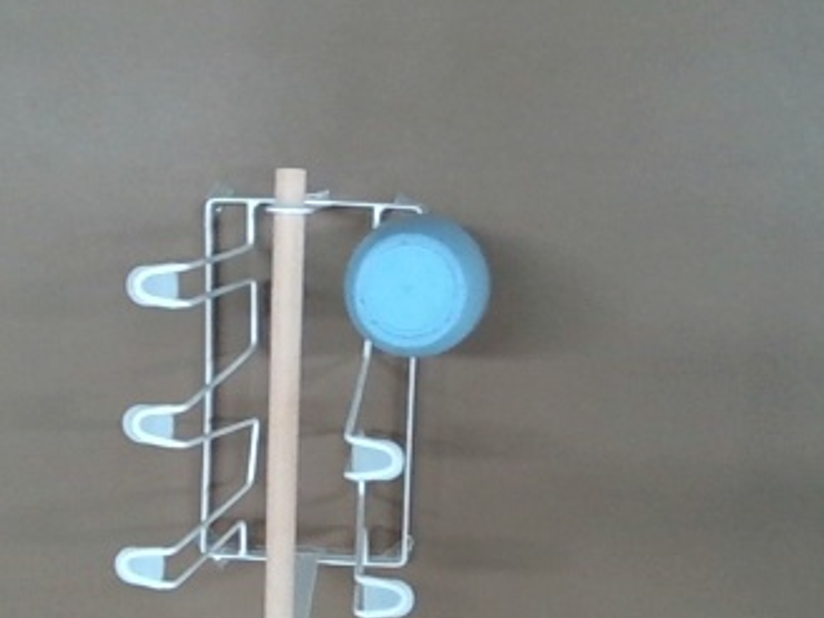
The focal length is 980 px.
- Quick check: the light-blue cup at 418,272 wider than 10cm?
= Nope.
